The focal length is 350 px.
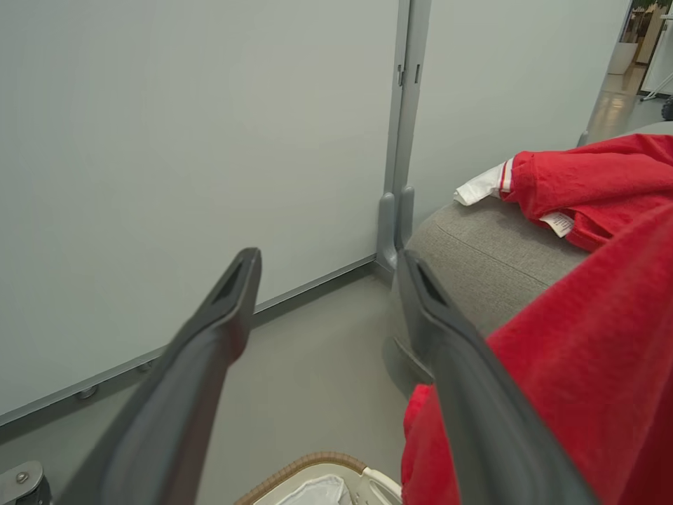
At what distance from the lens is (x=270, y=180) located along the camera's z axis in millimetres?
578

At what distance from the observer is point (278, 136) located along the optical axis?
548 millimetres

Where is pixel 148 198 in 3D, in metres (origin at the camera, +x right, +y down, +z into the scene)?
(-0.264, -0.077, 0.468)

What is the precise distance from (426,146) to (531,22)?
0.402m

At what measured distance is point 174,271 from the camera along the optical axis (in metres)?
0.545

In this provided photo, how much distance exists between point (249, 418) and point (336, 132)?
0.520m

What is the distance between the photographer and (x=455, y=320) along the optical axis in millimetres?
81

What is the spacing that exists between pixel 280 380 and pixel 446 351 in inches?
24.22

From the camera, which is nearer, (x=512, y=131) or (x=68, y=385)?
(x=68, y=385)

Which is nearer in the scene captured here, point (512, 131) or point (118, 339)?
point (118, 339)

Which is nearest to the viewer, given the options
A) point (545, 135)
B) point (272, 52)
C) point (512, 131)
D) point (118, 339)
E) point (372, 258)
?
point (272, 52)

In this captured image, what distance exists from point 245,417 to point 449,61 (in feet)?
2.580

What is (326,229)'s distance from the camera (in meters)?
0.714

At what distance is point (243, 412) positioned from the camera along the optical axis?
58.6cm

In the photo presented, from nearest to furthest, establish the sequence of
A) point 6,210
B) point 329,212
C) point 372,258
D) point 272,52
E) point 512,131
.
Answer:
point 6,210
point 272,52
point 329,212
point 372,258
point 512,131

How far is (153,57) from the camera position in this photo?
15.46 inches

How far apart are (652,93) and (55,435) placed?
161.47 inches

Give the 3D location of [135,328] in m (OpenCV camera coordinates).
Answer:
(-0.330, 0.126, 0.549)

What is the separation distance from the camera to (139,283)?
0.518 meters

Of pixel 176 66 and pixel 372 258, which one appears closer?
pixel 176 66

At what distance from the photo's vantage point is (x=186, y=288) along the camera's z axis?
1.883ft

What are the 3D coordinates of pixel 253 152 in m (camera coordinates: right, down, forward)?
(-0.131, -0.159, 0.535)

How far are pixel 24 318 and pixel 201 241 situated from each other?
0.849ft
